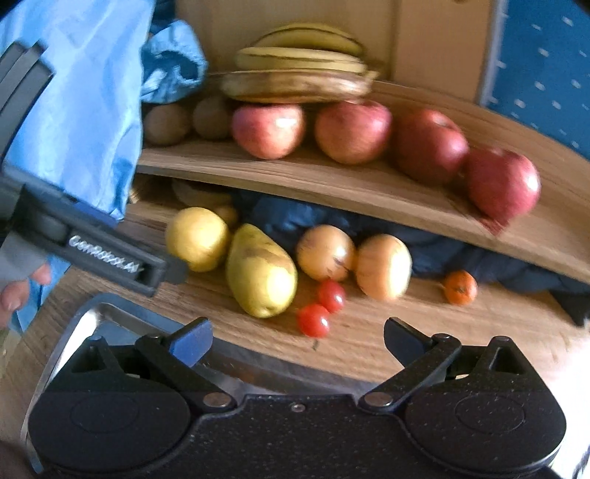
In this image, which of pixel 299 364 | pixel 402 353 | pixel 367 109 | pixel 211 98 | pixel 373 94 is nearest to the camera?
pixel 402 353

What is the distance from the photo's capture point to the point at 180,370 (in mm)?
67

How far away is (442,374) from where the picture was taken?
0.227 feet

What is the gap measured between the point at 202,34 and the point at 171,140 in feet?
0.472

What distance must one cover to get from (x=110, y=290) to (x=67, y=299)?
6.4 cm

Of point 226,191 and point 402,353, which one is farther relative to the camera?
point 226,191

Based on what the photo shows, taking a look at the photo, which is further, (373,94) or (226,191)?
(226,191)

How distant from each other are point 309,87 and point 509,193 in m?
0.175

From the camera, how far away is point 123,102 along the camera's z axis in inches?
8.50

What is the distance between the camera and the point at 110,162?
0.768 feet

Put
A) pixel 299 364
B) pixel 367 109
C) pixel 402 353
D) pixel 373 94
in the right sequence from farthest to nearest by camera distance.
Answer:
1. pixel 373 94
2. pixel 367 109
3. pixel 299 364
4. pixel 402 353

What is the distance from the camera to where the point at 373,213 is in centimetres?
21.3

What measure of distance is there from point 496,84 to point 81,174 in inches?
17.38

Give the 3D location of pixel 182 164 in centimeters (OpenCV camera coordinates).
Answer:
(-11.8, -9.1, 25.5)

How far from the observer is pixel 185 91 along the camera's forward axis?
25.1 centimetres

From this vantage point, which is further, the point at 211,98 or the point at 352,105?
the point at 211,98

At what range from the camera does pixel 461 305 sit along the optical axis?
219 mm

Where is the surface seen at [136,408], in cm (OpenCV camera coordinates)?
(-3.6, 3.4, 4.7)

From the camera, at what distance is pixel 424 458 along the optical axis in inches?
1.44

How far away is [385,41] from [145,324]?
340 millimetres

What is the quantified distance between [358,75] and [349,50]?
0.044 meters

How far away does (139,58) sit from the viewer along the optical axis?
8.25 inches

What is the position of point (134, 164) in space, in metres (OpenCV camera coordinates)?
(-0.186, -0.102, 0.264)
